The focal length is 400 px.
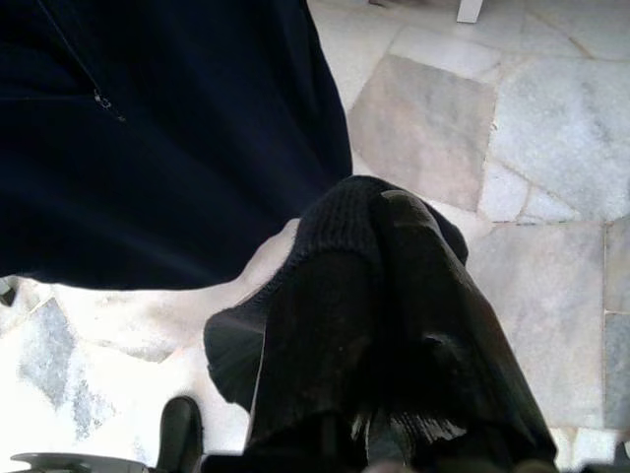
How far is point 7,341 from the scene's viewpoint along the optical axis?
0.744 metres

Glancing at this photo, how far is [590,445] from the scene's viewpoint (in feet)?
1.823

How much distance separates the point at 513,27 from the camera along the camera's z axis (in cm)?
79.3

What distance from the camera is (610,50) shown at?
2.495 feet

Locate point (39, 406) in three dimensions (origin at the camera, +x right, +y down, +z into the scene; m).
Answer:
(-0.479, 0.303, 0.688)

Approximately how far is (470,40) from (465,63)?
0.186ft

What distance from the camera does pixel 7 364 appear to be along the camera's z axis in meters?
0.728

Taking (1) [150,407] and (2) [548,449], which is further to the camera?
(1) [150,407]

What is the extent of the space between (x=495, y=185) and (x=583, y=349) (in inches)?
11.29

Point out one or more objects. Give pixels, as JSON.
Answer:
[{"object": "black knit cloth", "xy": [379, 297]}]

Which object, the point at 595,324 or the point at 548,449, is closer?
the point at 548,449

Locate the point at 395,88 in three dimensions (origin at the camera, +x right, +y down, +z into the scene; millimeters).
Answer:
(156, -282, 780)

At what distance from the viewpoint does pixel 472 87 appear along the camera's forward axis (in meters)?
0.758

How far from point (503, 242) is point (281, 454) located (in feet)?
2.209

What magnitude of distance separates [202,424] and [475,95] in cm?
75.2

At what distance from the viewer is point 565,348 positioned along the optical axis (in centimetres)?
59.6

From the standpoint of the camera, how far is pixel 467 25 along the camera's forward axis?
0.805 m

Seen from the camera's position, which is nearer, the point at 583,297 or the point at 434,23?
the point at 583,297
